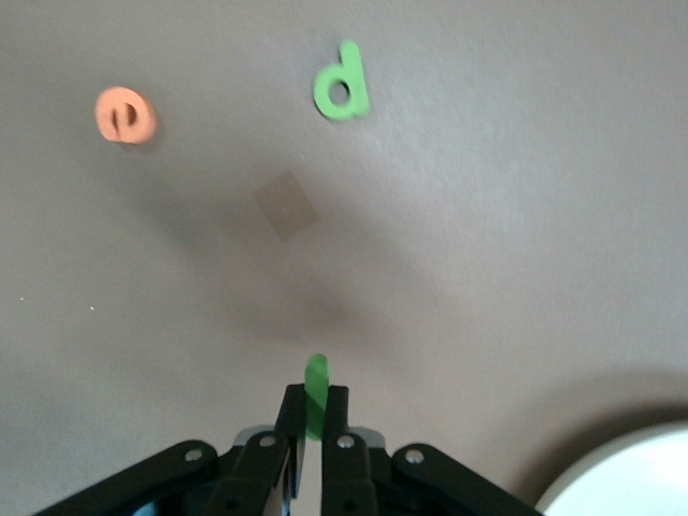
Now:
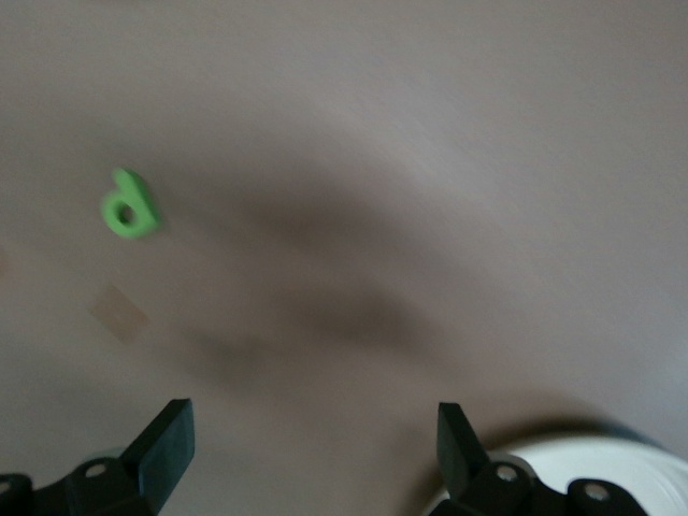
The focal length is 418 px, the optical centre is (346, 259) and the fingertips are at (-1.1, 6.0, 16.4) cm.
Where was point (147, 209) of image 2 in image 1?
[365, 90]
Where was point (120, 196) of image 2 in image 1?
[341, 71]
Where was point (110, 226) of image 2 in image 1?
[317, 103]
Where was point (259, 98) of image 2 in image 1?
out of view
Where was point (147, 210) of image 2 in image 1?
[364, 91]
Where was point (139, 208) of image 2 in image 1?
[356, 88]
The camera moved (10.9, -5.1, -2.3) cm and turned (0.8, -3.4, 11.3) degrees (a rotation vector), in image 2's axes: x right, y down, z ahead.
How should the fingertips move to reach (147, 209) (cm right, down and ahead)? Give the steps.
In image 1: (365, 90)
Lens distortion: small
Without the rotation = (365, 90) rotated by (-0.8, 3.4, -11.3) degrees = (357, 93)
Disparity in x = 357 - 147 = 210 px
Pixels from centre = 357 - 346 = 11 px
Depth = (focal length * move right - pixels from centre * move ahead) / disparity = (418 * 10.9 - 11 * (-2.3)) / 210 = (4556.2 - (-25.3)) / 210 = 4581.5 / 210 = 21.8 cm
Right of the camera = (x - centre x) * depth / focal length = (147 - 346) * 21.8 / 418 = -10.4 cm
Down from the camera = (y - centre y) * depth / focal length = (209 - 259) * 21.8 / 418 = -2.6 cm
Offset = (right, down, depth) - fingertips = (-10.4, -2.6, 21.8) - (-1.1, 6.0, 16.4) = (-9.3, -8.6, 5.4) cm
Between the fingers? no
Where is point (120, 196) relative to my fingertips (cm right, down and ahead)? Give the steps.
In image 1: (341, 71)
Lens distortion: small
Without the rotation = (341, 71) rotated by (-0.8, 3.4, -11.3) degrees = (330, 80)
Disparity in x = 330 - 120 = 210 px
Pixels from centre = 330 - 346 = -16 px
Depth = (focal length * move right - pixels from centre * move ahead) / disparity = (418 * 10.9 - (-16) * (-2.3)) / 210 = (4556.2 - 36.8) / 210 = 4519.4 / 210 = 21.5 cm
Right of the camera = (x - centre x) * depth / focal length = (120 - 346) * 21.5 / 418 = -11.6 cm
Down from the camera = (y - centre y) * depth / focal length = (196 - 259) * 21.5 / 418 = -3.2 cm
Offset = (right, down, depth) - fingertips = (-11.6, -3.2, 21.5) - (-1.1, 6.0, 16.4) = (-10.5, -9.2, 5.1) cm
Between the fingers? no
